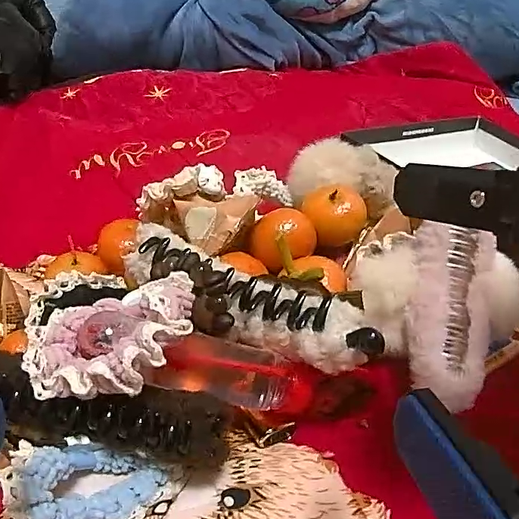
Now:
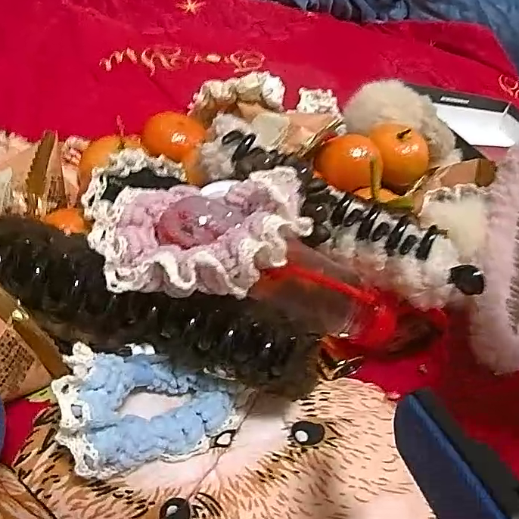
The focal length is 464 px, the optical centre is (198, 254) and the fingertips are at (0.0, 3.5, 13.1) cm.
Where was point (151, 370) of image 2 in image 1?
[92, 456]
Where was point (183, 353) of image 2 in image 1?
[112, 441]
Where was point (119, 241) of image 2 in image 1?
[40, 359]
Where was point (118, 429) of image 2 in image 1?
[49, 504]
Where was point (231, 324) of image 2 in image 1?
[141, 415]
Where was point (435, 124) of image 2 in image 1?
[378, 172]
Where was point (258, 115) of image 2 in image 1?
[190, 210]
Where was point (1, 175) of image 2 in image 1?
out of view
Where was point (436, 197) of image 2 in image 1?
[368, 253]
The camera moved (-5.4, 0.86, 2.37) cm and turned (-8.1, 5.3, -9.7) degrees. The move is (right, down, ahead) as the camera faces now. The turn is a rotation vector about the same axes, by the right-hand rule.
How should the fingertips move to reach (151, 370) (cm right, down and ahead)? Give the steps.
Match in image 1: (92, 456)
Lens distortion: too large to triangulate
Depth ≈ 14.6 cm
Right of the camera = (x - centre x) * depth / focal length = (151 - 198) * 14.6 / 464 = -1.5 cm
Down from the camera = (y - centre y) * depth / focal length = (370 - 254) * 14.6 / 464 = 3.6 cm
Offset = (right, down, depth) - fingertips = (-1.5, 3.6, 14.6) - (0.0, 3.5, 13.1) = (-1.5, 0.1, 1.5) cm
Would the fingertips close on that exact spot? maybe
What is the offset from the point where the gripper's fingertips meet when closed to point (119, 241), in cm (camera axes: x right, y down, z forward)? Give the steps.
Match in image 1: (40, 359)
Lens distortion: too large to triangulate
Depth ≈ 14.4 cm
Right of the camera = (x - centre x) * depth / focal length = (119 - 198) * 14.4 / 464 = -2.5 cm
Down from the camera = (y - centre y) * depth / focal length = (241 - 254) * 14.4 / 464 = -0.4 cm
Offset = (right, down, depth) - fingertips = (-2.5, -0.4, 14.4) - (0.0, 3.5, 13.1) = (-2.5, -3.9, 1.3) cm
Would the fingertips close on that exact spot? no
